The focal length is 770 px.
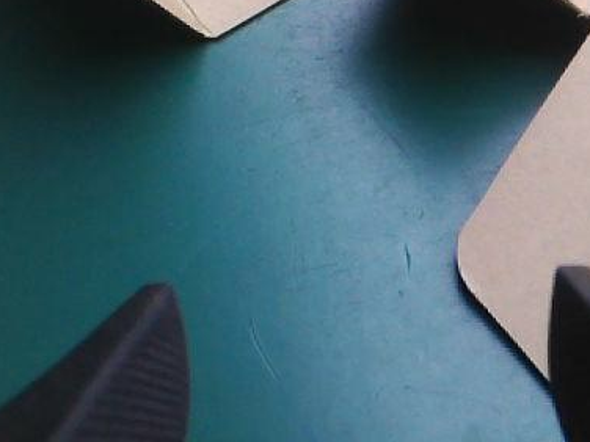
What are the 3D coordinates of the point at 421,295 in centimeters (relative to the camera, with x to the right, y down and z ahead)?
(3.9, 2.3, 24.4)

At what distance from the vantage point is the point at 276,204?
264 mm

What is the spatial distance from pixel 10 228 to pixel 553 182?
18.2 cm

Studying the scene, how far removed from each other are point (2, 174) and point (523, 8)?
0.658 ft

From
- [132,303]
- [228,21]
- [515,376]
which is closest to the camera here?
[132,303]

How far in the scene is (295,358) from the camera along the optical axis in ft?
0.792

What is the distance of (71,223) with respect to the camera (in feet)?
0.889

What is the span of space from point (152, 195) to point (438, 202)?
3.84 inches

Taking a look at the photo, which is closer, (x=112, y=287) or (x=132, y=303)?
(x=132, y=303)

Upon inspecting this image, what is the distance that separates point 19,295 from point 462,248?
142 mm

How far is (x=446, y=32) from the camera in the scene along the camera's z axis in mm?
286

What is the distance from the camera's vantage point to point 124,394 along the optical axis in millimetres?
99

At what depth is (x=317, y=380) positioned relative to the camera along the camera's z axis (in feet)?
0.780

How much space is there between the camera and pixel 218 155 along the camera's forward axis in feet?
0.902

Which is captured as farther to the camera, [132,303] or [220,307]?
[220,307]

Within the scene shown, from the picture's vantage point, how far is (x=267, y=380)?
240 millimetres

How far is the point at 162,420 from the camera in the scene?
4.43 inches

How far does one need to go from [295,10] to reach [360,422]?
0.517 ft

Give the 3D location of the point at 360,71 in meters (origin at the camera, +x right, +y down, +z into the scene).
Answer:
(0.024, -0.056, 0.283)

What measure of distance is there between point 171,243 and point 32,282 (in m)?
0.045

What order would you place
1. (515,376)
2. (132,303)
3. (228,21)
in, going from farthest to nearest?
(228,21) → (515,376) → (132,303)

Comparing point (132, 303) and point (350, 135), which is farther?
point (350, 135)

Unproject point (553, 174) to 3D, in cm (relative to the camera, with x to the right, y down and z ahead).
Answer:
(8.6, -1.5, 25.4)
